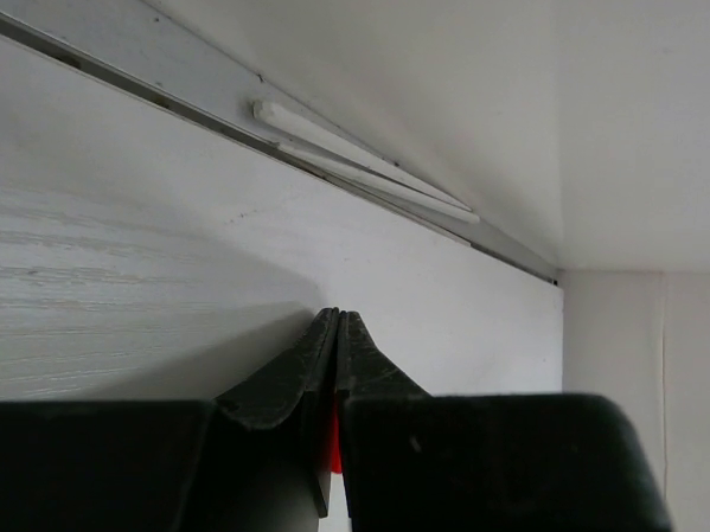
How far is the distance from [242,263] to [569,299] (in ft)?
2.603

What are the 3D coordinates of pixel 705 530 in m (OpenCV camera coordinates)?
(0.523, 0.394, 0.684)

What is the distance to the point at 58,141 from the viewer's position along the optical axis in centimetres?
7.9

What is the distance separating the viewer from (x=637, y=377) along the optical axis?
742 mm

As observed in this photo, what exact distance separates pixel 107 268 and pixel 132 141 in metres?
0.026

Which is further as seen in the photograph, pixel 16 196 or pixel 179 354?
pixel 179 354

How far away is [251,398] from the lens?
0.078 metres

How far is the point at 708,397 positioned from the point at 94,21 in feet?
2.875

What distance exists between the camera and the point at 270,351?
127 millimetres

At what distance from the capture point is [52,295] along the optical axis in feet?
0.257

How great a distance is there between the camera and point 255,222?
12.1cm

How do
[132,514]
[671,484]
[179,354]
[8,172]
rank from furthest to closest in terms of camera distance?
1. [671,484]
2. [179,354]
3. [8,172]
4. [132,514]

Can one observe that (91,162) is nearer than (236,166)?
Yes

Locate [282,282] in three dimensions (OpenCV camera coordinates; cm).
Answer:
(-2.0, 0.5, 13.1)

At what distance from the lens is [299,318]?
138 millimetres

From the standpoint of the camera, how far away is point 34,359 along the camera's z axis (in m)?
0.076

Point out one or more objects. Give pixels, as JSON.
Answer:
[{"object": "back wall", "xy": [446, 75]}]

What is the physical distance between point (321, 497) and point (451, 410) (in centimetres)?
9.1
